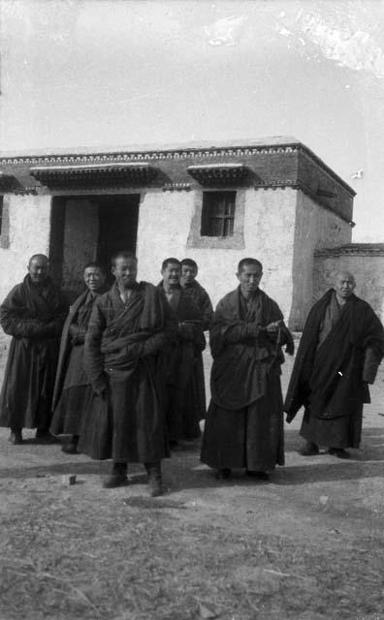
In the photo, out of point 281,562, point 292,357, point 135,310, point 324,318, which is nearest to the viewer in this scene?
point 281,562

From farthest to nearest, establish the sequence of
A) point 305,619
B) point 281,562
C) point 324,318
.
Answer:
point 324,318
point 281,562
point 305,619

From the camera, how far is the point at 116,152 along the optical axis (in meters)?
16.6

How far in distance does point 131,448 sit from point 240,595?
1.80 m

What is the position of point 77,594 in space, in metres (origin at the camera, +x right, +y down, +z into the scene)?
(-0.50, 1.25, 2.82)

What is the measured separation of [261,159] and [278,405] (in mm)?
11330

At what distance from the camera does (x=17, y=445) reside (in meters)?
6.05

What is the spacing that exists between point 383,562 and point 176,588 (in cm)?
116

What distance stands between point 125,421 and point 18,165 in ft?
48.4

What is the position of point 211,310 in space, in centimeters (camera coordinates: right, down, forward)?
(20, 0, 652)

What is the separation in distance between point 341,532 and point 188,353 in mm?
2755

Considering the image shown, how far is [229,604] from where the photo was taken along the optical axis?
9.14 feet

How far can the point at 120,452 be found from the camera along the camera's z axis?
14.8ft

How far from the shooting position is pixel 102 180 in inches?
670

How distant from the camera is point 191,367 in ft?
20.7

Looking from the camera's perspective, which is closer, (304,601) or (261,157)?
(304,601)

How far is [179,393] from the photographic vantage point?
6176 millimetres

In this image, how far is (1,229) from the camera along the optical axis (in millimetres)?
18266

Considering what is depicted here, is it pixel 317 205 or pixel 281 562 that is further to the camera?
pixel 317 205

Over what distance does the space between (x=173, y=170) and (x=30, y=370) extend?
11.1m

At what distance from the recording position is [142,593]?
2855mm

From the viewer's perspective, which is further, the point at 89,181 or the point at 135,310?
the point at 89,181

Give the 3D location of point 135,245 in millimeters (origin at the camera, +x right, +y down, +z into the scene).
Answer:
(-1777, -2020, 20156)
